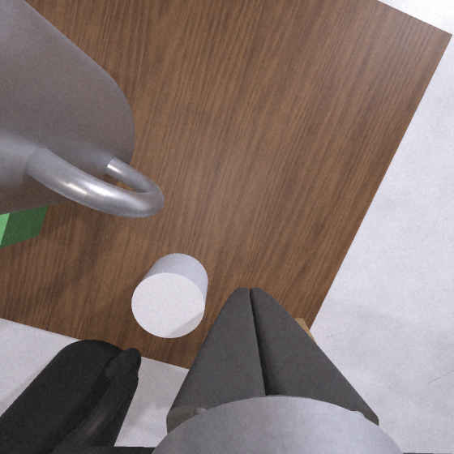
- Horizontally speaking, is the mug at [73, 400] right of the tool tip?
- no
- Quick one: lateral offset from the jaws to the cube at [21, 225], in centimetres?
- Around 13.2 cm left.
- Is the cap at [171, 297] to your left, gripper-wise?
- yes
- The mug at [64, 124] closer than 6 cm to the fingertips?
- no
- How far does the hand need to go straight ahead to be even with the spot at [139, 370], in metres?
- 0.021 m ahead.
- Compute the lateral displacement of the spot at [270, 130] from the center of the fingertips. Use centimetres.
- Close to 1.3 cm right.
